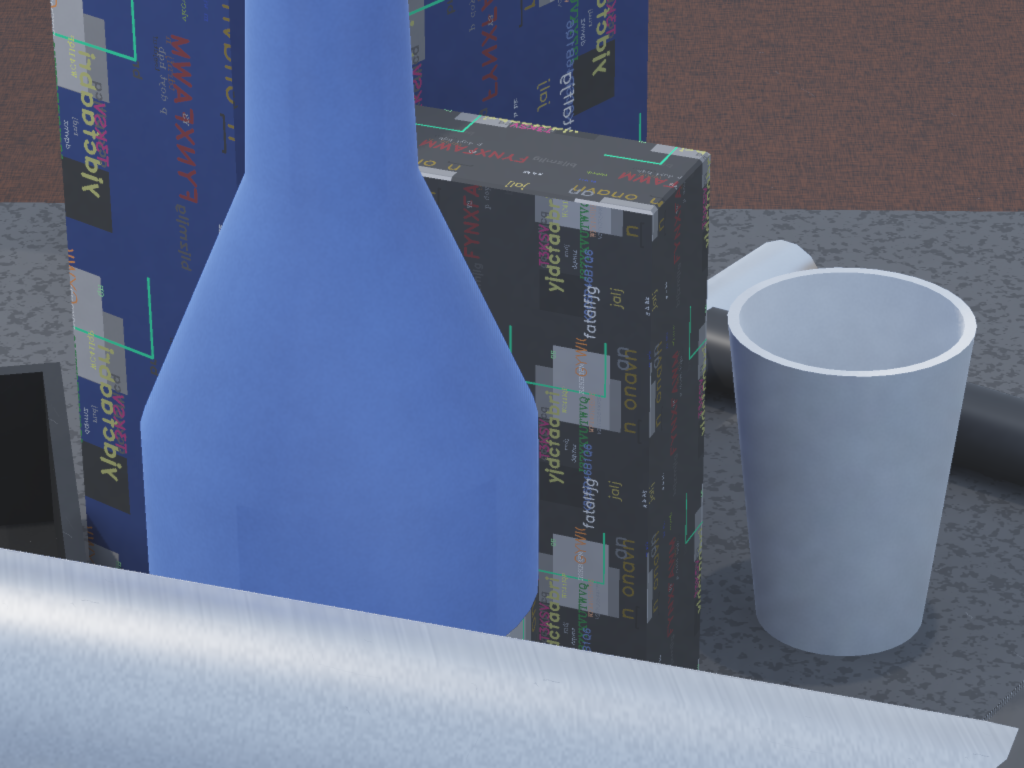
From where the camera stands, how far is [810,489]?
91.8 centimetres

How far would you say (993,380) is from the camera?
1.09 meters

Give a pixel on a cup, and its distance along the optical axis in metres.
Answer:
(846,448), 0.908 metres

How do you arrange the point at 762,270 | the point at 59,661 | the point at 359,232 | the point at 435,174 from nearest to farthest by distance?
the point at 59,661 < the point at 359,232 < the point at 435,174 < the point at 762,270

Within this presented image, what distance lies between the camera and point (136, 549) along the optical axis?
910 millimetres

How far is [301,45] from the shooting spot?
619mm

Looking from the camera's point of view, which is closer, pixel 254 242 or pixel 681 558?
pixel 254 242

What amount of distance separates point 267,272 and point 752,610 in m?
0.36

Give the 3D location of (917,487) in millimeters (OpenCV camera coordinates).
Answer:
(107, 27, 921)

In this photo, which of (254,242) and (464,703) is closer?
(464,703)

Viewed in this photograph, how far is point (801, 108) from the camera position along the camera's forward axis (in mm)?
3326

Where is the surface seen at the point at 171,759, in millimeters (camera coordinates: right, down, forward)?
(-52, 58, 539)

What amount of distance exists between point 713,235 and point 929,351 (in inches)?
9.82

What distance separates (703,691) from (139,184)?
1.055 ft

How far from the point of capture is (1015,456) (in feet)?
3.33

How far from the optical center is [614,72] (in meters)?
0.94

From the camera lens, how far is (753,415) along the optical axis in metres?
0.92

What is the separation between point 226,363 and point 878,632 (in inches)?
13.60
